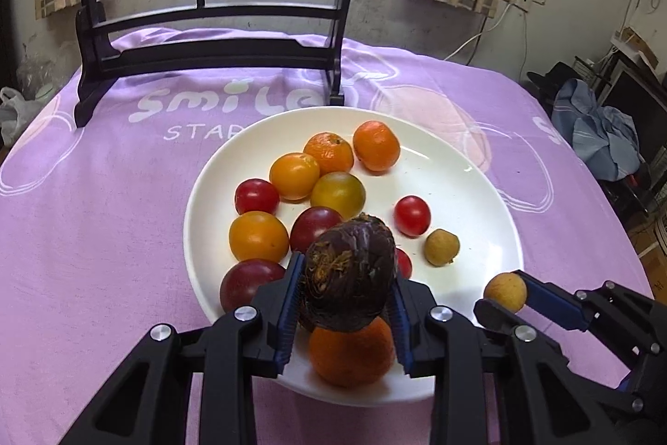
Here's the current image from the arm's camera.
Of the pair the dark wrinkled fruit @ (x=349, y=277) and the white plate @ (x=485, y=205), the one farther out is the white plate.
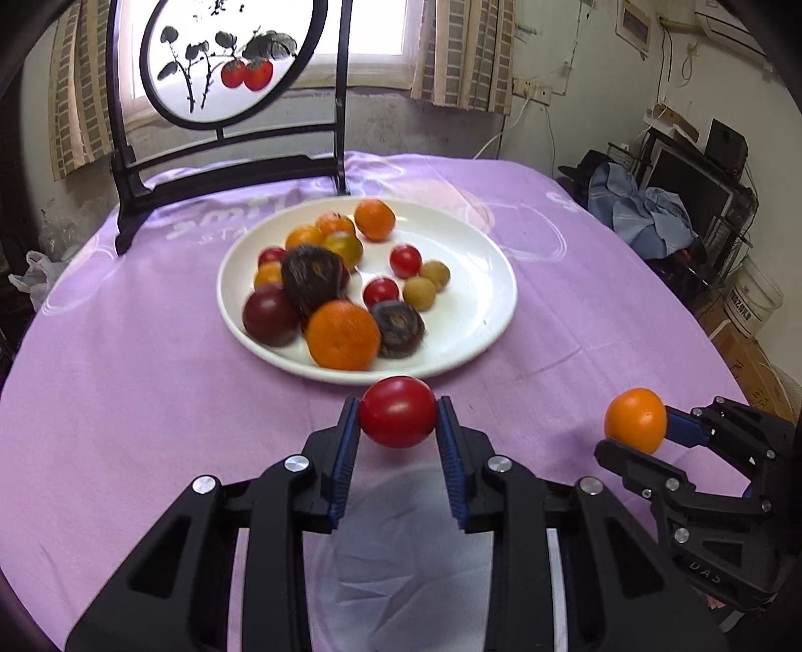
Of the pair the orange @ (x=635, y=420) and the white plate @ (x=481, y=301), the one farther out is the white plate.
